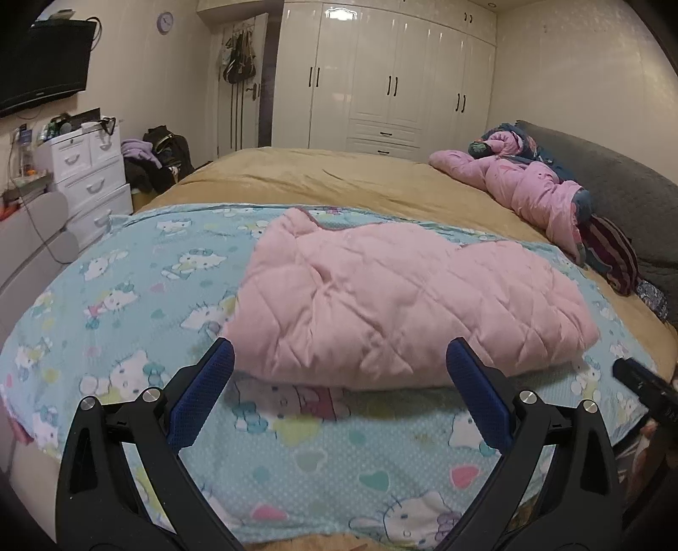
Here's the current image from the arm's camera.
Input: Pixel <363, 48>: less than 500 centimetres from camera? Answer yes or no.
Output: yes
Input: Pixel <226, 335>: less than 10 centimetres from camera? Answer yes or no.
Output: no
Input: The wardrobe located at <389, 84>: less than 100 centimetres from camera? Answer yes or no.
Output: no
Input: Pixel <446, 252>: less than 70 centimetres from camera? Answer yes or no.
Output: yes
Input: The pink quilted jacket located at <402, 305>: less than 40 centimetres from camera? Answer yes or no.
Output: yes
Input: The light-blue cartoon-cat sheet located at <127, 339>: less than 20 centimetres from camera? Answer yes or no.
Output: no
